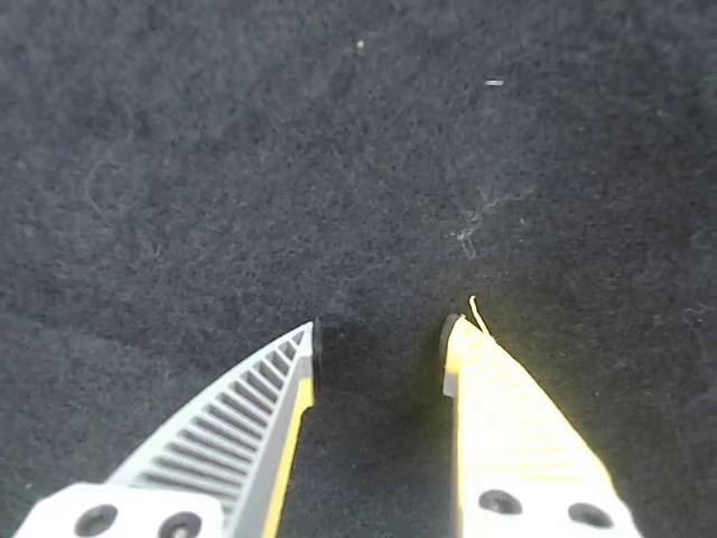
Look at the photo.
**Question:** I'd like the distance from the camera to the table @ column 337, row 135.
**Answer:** Its depth is about 12.0 cm.

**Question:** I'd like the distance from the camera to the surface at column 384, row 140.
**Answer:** Its depth is about 12.0 cm.

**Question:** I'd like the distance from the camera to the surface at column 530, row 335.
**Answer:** Its depth is about 13.5 cm.

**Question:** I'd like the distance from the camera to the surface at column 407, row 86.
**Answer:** Its depth is about 11.5 cm.

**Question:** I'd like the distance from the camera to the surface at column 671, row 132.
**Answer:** Its depth is about 11.7 cm.

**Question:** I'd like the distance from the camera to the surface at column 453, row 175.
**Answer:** Its depth is about 12.2 cm.

